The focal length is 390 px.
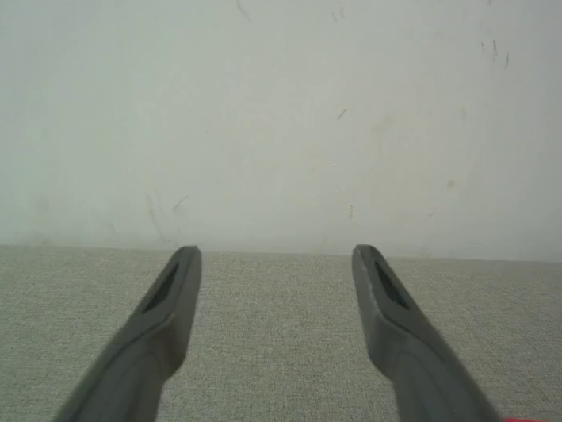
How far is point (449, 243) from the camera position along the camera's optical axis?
550 mm

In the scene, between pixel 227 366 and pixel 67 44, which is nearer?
pixel 227 366

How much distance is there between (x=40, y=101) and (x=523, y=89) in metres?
0.569

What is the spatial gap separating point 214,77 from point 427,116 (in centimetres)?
25.5

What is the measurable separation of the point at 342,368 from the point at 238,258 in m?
0.173

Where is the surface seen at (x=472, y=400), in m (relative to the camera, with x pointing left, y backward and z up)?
(-0.031, -0.063, -0.031)

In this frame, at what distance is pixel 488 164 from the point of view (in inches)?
19.44

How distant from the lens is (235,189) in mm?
515

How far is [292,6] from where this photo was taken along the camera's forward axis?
0.412 m

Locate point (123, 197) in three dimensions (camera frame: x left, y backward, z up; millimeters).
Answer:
(207, -521, 18)

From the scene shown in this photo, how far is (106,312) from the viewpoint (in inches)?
12.11

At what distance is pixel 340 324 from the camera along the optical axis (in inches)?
11.74

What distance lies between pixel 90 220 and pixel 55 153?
9.8cm

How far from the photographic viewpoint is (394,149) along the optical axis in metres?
0.486

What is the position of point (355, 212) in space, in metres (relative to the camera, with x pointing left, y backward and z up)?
(-0.100, -0.529, -0.003)

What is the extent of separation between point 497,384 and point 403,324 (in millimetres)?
224

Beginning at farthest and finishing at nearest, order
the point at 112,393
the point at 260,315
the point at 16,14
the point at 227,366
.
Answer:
the point at 16,14, the point at 260,315, the point at 227,366, the point at 112,393

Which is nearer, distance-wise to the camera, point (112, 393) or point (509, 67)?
point (112, 393)

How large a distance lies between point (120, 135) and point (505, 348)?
1.486 feet

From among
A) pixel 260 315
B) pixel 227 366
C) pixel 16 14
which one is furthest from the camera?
pixel 16 14

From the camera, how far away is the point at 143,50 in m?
0.435

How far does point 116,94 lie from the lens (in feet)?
1.505

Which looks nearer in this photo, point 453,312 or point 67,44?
point 453,312
